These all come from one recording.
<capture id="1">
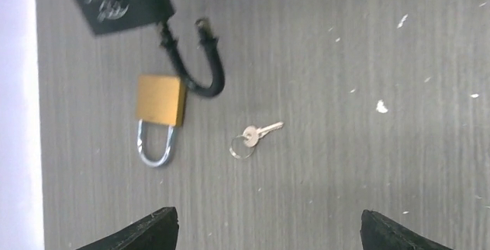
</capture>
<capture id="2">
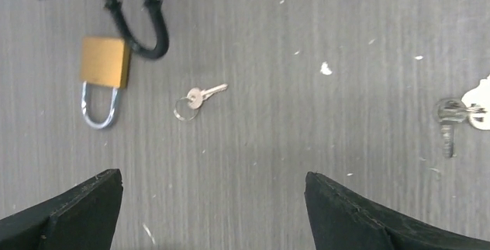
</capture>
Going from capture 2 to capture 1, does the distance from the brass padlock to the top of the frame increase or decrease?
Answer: increase
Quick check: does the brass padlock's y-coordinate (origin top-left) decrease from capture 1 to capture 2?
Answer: yes
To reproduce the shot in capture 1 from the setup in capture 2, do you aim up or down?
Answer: up
